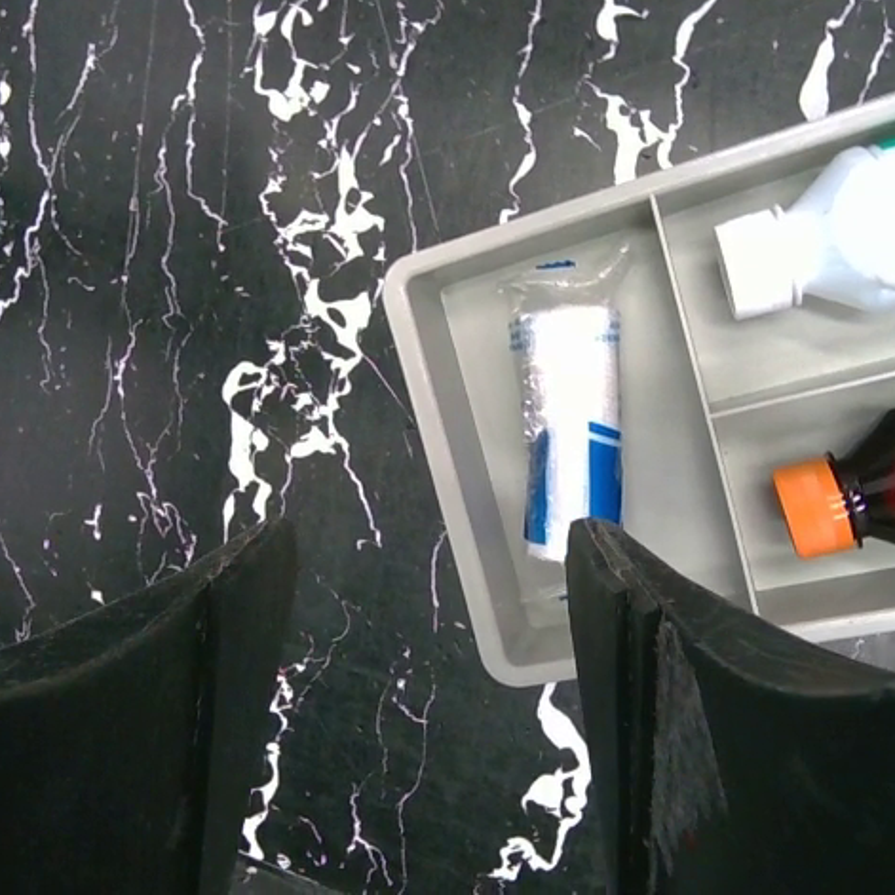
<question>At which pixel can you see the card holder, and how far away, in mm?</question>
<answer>I can't find the card holder in this picture.</answer>
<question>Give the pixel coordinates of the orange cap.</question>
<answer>(816,508)</answer>
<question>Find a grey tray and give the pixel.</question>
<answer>(470,534)</answer>
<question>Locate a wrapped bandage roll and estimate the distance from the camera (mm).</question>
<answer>(565,428), 231 mm</answer>
